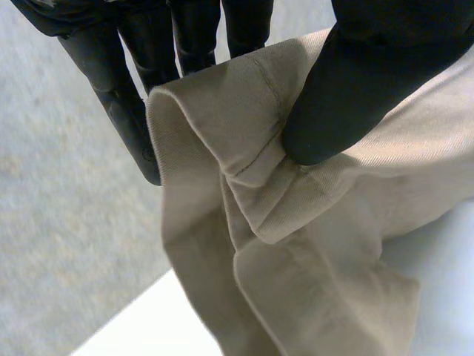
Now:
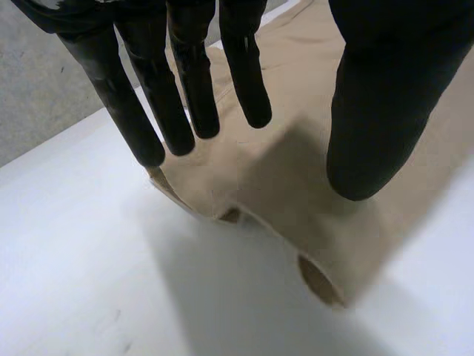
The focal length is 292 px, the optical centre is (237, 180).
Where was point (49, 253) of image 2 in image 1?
out of view
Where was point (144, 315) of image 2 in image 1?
out of view
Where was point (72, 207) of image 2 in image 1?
out of view
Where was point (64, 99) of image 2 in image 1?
[118, 287]
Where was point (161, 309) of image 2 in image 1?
out of view
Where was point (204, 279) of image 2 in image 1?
out of view
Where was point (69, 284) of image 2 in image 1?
out of view
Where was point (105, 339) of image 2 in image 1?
out of view
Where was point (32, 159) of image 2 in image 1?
out of view
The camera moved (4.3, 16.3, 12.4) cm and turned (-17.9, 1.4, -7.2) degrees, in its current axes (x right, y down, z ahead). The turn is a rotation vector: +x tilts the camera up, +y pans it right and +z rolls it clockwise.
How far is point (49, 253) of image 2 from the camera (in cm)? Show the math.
Same point in image 1: out of view, so can't triangulate
Estimated depth ≈ 24.9 cm
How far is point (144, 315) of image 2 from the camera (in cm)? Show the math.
Same point in image 1: out of view, so can't triangulate
Estimated depth ≈ 16.6 cm
